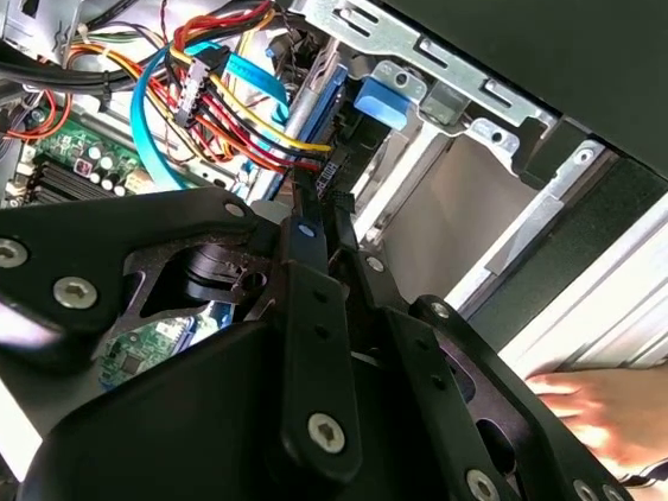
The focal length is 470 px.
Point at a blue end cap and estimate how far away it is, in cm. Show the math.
Pixel: (376, 101)
Endpoints: (359, 91), (406, 116)
Size in the image = √((406 − 359)² + (116 − 91)²) = 53 px
True size ≈ 1.7 cm
Distance from the camera = focal length × true size ÷ size in the image = 470 × 1.7 ÷ 53 = 15.1 cm
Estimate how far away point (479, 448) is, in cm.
7.4
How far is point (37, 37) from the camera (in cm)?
24.6
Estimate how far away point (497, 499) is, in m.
0.066
